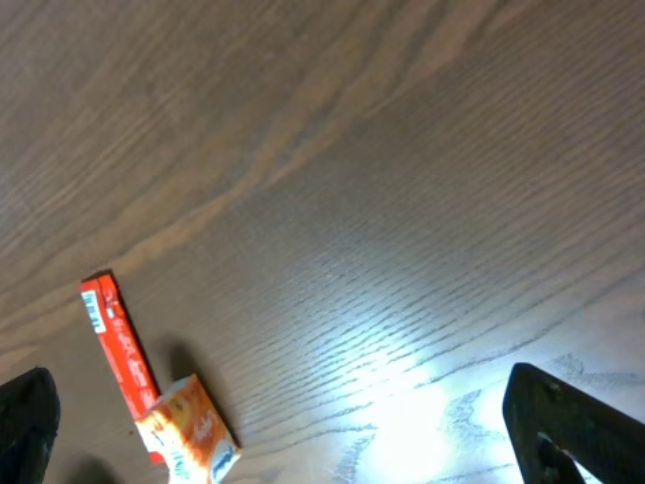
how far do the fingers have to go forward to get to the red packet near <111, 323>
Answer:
Approximately 20.9 centimeters.
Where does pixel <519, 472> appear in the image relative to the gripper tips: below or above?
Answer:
In the image, pixel <519, 472> is below the gripper tips.
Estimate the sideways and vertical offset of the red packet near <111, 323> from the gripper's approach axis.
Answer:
The gripper should go 12.5 centimeters left and 12.4 centimeters down.
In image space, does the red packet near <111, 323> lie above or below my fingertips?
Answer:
In the image, the red packet near <111, 323> is above the fingertips.
